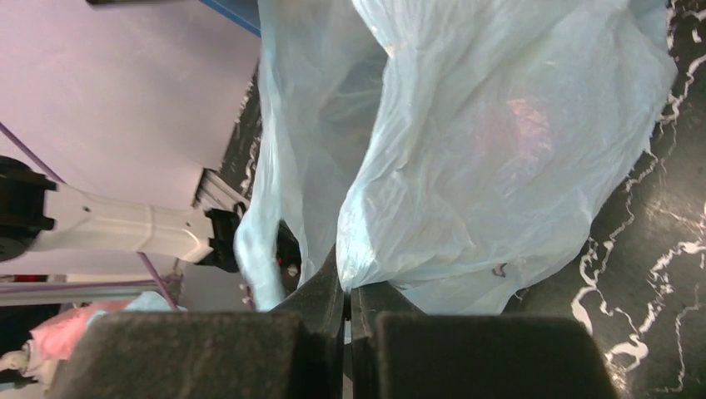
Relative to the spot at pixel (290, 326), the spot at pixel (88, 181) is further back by 0.65 m.
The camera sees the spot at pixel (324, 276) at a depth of 0.11 m.
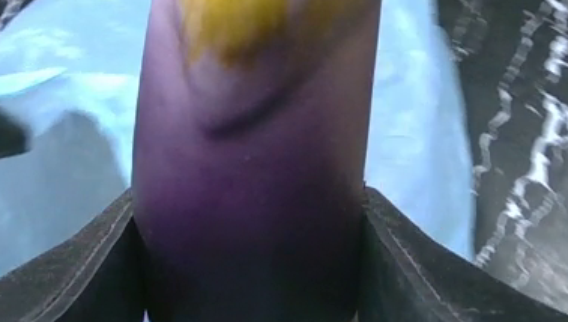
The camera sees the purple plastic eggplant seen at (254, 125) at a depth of 0.10 m.
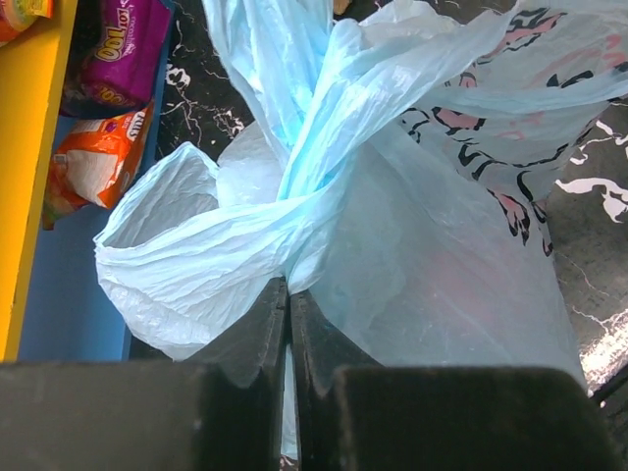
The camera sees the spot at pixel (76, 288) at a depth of 0.50 m.
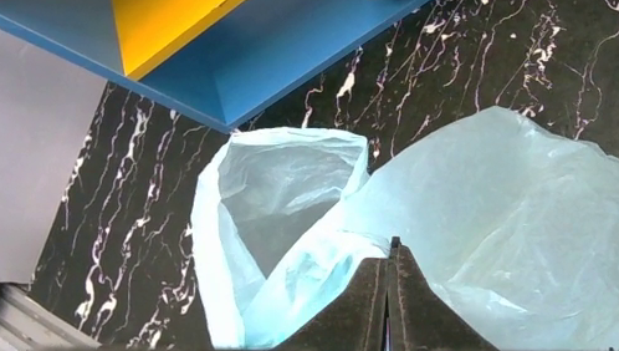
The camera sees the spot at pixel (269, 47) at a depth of 0.61 m.
